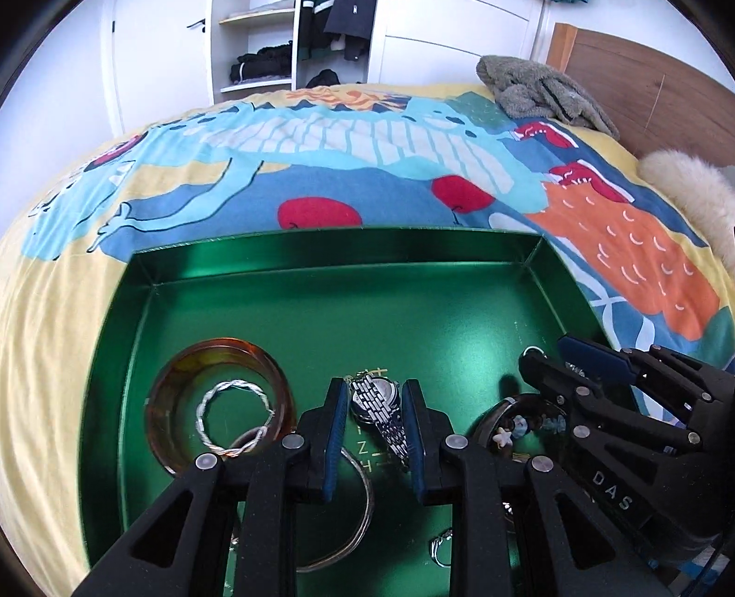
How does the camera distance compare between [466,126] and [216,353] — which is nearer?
[216,353]

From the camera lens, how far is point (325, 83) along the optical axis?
1117mm

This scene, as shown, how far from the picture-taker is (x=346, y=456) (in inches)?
4.47

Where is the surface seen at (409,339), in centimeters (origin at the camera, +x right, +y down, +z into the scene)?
(2.4, 2.3, 15.9)

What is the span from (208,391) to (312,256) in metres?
0.100

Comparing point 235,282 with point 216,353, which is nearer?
point 216,353

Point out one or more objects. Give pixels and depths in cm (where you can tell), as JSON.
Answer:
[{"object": "silver link-band watch", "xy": [379, 403]}, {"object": "shallow green metal tray", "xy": [321, 273], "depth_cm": 18.1}]

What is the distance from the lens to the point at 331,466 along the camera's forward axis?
0.067 metres

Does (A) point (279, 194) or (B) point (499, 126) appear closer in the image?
(A) point (279, 194)

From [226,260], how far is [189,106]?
189.7 centimetres

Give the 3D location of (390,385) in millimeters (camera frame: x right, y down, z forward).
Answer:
(11, 43, 137)

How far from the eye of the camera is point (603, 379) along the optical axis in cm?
11.5

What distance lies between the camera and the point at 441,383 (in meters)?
0.143

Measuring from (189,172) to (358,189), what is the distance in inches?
8.46

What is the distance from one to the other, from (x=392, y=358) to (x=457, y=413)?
0.046 meters

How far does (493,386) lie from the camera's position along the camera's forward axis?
0.144m

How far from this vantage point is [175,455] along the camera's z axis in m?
0.094

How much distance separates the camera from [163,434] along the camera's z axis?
0.096m
